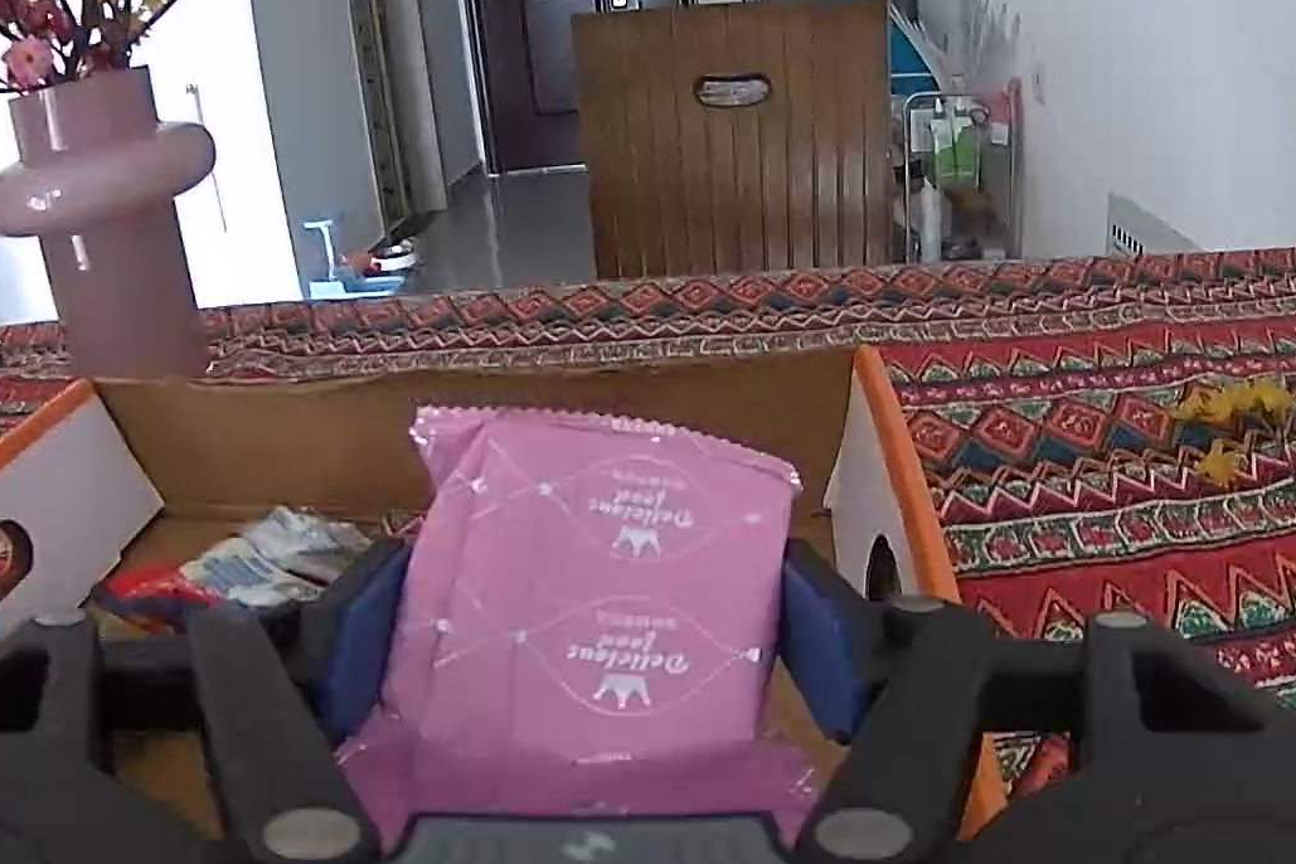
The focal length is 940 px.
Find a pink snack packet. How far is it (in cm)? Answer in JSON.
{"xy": [591, 602], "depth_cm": 10.9}
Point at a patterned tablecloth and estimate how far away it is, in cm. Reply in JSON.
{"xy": [1221, 539], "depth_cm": 28.5}
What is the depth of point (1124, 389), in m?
0.405
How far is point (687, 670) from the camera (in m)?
0.105
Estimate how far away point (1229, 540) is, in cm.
28.2
